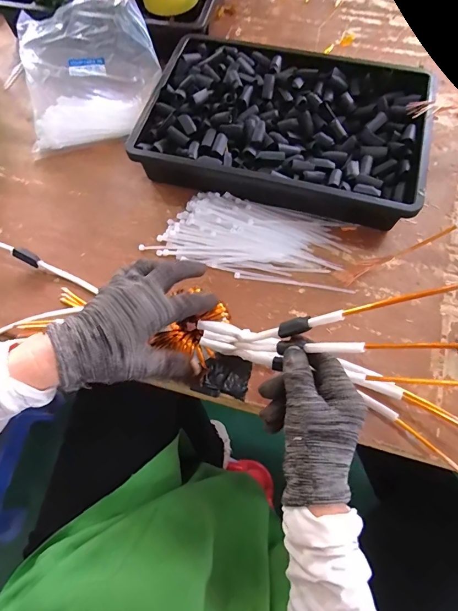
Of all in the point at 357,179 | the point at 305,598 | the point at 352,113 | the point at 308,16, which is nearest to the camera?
the point at 305,598

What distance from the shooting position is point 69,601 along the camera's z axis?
36.5cm

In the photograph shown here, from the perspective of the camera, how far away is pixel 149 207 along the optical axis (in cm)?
49.5

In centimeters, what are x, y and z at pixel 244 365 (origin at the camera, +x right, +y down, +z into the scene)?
(1.7, 6.8, 40.3)

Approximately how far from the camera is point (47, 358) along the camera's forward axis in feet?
0.936

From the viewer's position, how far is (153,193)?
0.505 metres

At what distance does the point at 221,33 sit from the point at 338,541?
29.76 inches

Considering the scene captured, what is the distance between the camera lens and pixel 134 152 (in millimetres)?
454

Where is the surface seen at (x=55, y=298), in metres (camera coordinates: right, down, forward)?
(-0.216, -0.009, 0.446)

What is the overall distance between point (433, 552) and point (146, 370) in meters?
0.564

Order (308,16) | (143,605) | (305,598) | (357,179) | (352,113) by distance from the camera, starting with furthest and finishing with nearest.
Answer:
(308,16) → (352,113) → (357,179) → (143,605) → (305,598)

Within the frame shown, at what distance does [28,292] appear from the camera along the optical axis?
1.472ft

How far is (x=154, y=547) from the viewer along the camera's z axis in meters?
0.423

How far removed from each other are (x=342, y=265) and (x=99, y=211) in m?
0.341

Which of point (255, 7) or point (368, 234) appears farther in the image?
point (255, 7)

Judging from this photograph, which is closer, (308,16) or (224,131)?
(224,131)

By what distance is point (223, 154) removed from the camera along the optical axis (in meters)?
0.456

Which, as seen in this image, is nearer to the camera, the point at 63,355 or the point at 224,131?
the point at 63,355

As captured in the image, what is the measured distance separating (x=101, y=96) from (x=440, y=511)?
0.849 m

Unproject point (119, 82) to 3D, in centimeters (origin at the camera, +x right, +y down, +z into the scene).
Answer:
(-16.6, -34.0, 54.5)

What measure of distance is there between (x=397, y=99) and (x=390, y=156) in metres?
0.109

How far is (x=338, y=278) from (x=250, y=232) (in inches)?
4.94

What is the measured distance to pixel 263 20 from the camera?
0.654 metres
